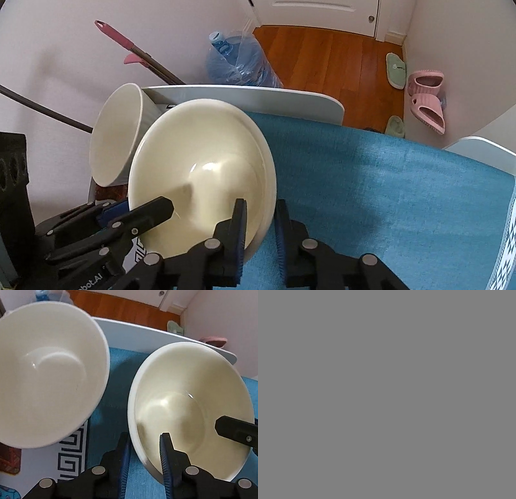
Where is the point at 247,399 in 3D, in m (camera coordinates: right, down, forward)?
(0.109, 0.004, 0.135)

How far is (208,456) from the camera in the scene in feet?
0.46

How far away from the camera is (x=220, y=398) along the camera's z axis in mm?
152

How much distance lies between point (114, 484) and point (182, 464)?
36 millimetres

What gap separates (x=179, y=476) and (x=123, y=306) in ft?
3.92

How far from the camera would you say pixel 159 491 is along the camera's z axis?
12.7cm

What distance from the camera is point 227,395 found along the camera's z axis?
5.79 inches

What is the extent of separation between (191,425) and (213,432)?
0.95 inches

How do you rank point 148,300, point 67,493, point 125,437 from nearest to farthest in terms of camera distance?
1. point 67,493
2. point 125,437
3. point 148,300

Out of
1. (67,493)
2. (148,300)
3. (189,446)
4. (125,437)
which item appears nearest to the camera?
(67,493)

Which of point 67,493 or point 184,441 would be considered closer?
point 67,493

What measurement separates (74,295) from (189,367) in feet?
3.89

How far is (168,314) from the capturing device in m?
1.13

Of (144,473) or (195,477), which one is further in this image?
(144,473)

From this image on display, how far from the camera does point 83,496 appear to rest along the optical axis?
5.9 cm

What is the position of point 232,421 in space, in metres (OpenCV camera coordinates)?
(0.091, 0.023, 0.132)

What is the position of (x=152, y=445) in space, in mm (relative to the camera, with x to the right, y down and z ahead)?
(19, 43, 141)

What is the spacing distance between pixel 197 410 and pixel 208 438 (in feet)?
0.10

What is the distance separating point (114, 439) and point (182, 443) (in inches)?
2.42

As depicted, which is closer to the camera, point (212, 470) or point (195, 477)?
point (195, 477)

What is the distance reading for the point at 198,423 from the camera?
15.6 centimetres

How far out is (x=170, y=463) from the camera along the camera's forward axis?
0.271 feet

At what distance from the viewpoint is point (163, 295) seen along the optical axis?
0.97m
